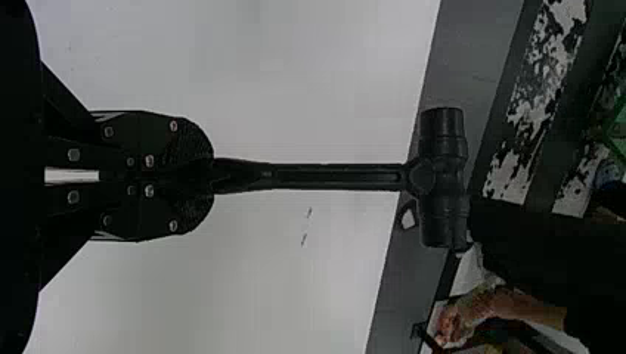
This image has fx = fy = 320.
Report the point-to-point distance between the spot at pixel (355, 18) and the hammer at (332, 177). (in meters) Tell me briefly.
Close to 0.252 m.
Find the distance between the hammer at (332, 177) and the camera. (in meters) Answer in a sentence.
That's 0.178 m.
Measure the straight-line distance from the spot at pixel (501, 19) to the spot at pixel (59, 276). (in meters) Answer in a sentence.
My estimate is 1.735 m.
Need the farther of the spot at pixel (501, 19) and the spot at pixel (355, 18) from the camera. Answer in a sentence.
The spot at pixel (501, 19) sits farther back.
What's the camera depth reading for the spot at pixel (303, 280), in meters? Tell me briefly.
Looks like 0.433 m.
